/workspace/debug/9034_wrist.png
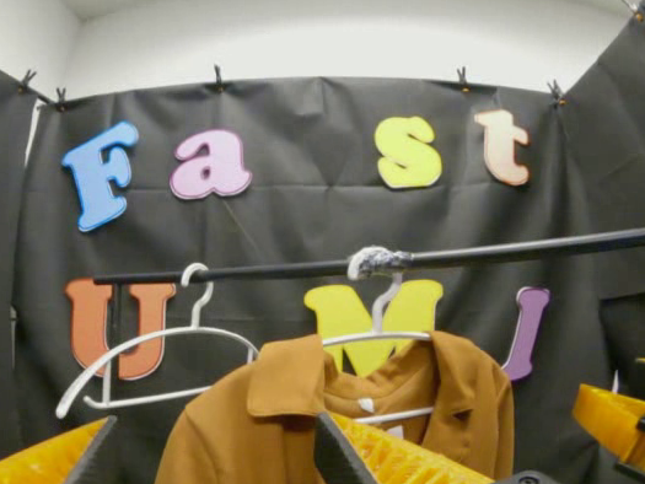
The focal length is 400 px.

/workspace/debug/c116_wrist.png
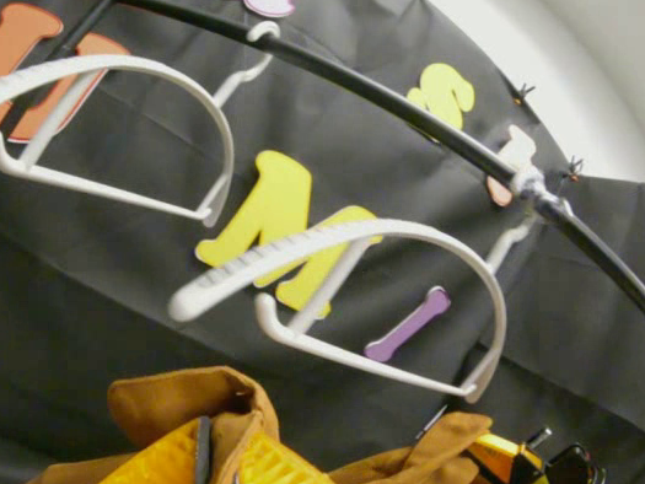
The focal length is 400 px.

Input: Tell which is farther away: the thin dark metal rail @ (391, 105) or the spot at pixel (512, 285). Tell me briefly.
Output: The farther one is the spot at pixel (512, 285).
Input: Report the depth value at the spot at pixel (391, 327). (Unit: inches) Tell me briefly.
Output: Approximately 33.9 inches.
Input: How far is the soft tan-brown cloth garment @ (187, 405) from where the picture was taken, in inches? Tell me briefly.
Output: About 5.4 inches from the camera.
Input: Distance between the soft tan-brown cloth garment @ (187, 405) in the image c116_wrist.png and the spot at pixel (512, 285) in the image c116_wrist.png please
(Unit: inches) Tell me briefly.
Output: The distance is about 38.0 inches.
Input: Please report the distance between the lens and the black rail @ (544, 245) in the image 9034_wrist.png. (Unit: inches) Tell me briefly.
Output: I'd say 12.0 inches.
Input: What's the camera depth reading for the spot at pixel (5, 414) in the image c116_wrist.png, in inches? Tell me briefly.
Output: It's about 24.2 inches away.
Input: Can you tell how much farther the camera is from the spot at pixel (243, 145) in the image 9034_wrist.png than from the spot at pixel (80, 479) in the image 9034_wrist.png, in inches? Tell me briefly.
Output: Approximately 36.2 inches.
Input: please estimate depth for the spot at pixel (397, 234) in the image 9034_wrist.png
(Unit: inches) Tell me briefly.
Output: Close to 36.4 inches.
